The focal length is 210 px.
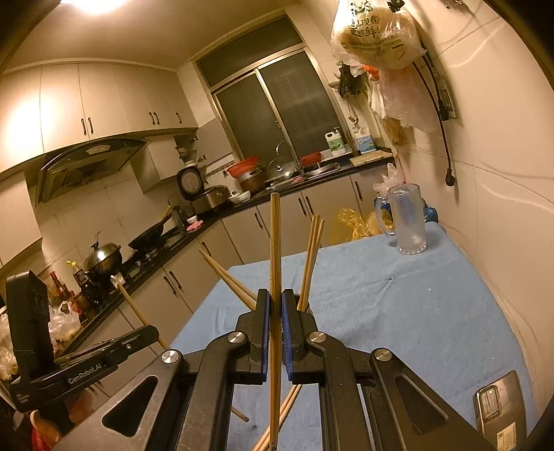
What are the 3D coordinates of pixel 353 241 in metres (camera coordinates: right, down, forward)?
(0.229, 0.006, 0.580)

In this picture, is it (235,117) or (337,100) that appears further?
(235,117)

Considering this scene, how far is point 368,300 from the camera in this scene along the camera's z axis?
0.362 meters

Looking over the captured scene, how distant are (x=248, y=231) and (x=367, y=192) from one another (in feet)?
3.179

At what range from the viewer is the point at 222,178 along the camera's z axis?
2.129 metres

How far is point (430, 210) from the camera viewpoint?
72.0cm

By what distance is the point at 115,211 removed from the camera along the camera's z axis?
1.313m

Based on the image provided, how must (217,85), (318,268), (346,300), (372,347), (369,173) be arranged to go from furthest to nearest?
1. (217,85)
2. (369,173)
3. (318,268)
4. (346,300)
5. (372,347)

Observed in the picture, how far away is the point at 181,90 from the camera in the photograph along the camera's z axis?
173.3 centimetres

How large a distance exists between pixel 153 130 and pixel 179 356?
1.857 meters

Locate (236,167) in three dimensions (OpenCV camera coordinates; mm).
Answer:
(-333, -655, 1825)

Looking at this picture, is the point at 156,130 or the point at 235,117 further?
the point at 235,117

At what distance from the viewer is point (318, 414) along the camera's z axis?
0.204 meters

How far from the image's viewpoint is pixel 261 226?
1667 mm

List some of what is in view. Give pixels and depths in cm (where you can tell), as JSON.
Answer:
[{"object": "glass mug", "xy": [408, 222]}, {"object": "leaning sticks", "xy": [311, 257], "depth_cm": 26.4}]

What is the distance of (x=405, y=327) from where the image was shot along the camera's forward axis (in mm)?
268

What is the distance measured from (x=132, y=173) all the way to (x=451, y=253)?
6.884ft

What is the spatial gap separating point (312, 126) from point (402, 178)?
1.102m
